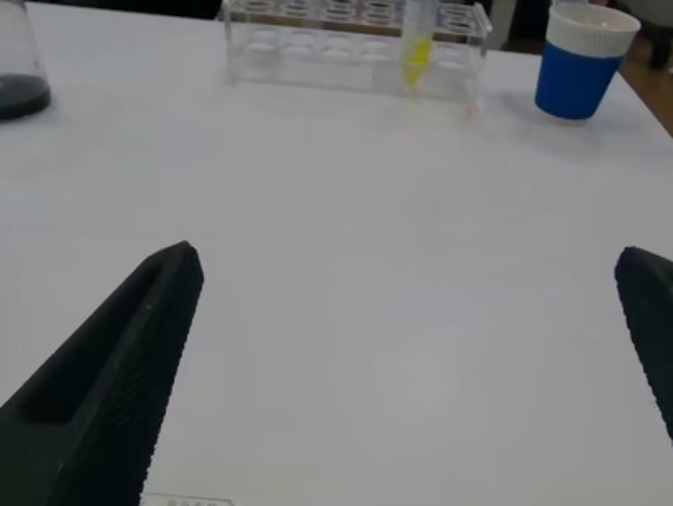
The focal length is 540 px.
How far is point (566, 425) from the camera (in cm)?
26.7
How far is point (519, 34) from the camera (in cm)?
297.2
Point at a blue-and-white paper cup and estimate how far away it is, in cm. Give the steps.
Position in the image: (592, 30)
Opposite edges: (544, 55), (617, 68)
Apparent size = √((617 - 544)² + (68 - 55)²) = 74 px
True size ≈ 6.4 cm
Depth = focal length × true size / apparent size = 540 × 6.4 / 74 = 46.7 cm
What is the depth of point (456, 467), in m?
0.246
